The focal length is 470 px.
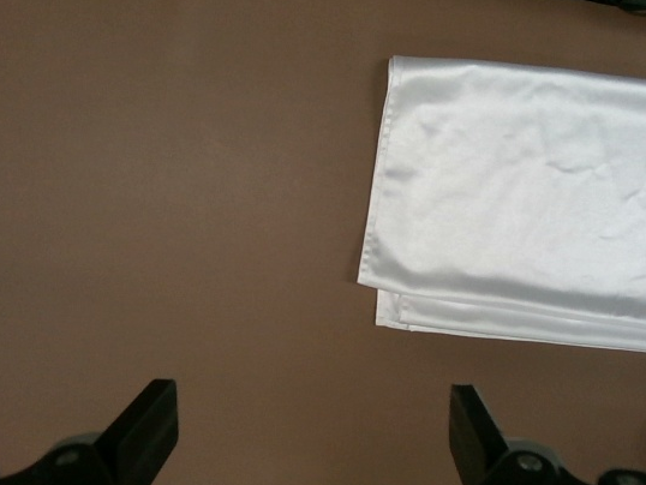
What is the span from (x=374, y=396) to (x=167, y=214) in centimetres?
37.4

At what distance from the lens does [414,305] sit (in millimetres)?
617

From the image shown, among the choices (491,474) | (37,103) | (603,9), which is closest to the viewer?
(491,474)

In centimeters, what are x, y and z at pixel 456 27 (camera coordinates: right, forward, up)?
(18.0, 60.8, 29.0)

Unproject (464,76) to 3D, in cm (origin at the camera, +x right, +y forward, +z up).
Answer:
(18.5, 59.4, 21.8)

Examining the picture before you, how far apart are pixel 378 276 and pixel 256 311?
0.173 metres

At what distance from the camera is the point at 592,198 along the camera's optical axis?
1.968 ft

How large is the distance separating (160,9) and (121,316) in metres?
0.423

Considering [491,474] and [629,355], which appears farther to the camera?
[629,355]

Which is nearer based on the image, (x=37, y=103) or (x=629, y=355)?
(x=629, y=355)

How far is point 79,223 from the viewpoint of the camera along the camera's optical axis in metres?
0.650

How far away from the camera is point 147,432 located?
132 mm

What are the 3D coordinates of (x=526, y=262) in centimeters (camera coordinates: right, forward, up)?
(27.1, 60.7, -2.6)

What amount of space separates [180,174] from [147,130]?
77mm

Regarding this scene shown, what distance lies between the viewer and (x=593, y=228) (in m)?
0.601

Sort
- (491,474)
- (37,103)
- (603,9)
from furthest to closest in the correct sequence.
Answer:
(37,103) > (603,9) > (491,474)

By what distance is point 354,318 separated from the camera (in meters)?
0.630

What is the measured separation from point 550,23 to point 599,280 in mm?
351

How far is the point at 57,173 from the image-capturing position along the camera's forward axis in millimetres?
649

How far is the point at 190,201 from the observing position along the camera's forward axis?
0.639 metres

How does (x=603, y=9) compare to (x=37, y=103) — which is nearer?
(x=603, y=9)

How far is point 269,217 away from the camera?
633 millimetres

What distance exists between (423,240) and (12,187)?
56.7cm
